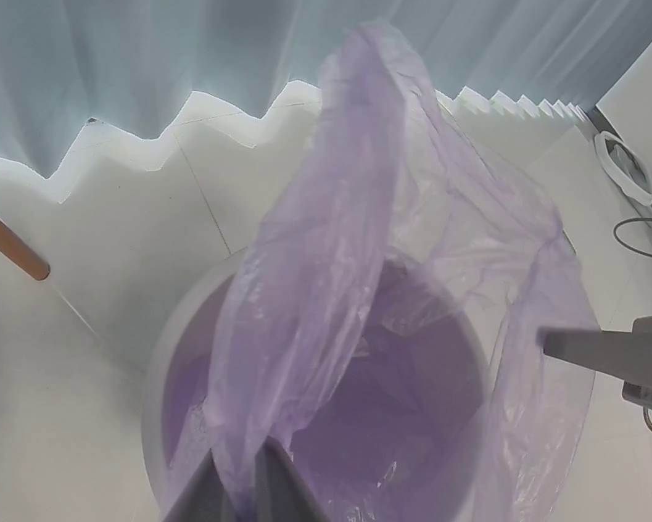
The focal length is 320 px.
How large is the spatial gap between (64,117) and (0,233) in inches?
9.00

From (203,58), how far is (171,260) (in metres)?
0.338

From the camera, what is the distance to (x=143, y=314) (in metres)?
0.359

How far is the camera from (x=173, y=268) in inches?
15.77

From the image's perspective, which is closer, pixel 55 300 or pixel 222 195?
pixel 55 300

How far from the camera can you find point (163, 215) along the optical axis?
42.9cm

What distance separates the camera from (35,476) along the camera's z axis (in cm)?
22.0

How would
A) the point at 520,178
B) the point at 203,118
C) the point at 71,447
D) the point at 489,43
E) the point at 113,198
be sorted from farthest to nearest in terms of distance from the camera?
1. the point at 520,178
2. the point at 489,43
3. the point at 203,118
4. the point at 113,198
5. the point at 71,447

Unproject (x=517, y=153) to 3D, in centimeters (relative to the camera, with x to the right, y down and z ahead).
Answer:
(59.3, -31.9, 91.8)

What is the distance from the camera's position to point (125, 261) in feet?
1.237

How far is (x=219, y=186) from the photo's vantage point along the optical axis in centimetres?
48.8

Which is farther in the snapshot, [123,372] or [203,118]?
[203,118]

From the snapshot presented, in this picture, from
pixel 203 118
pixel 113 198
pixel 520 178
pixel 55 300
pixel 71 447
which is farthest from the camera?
pixel 520 178

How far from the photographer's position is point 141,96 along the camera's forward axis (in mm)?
373

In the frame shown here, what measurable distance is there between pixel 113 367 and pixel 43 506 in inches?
7.94

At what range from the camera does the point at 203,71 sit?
470mm

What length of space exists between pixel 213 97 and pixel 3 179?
42.5cm

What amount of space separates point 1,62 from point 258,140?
16.76 inches

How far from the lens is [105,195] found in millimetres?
405

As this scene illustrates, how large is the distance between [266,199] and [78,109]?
0.336 meters

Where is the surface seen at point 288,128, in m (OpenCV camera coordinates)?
(-0.064, -0.261, 0.605)

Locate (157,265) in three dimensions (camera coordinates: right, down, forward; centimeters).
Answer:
(-22.7, 0.5, 39.3)

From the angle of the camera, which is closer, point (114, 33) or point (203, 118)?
point (114, 33)
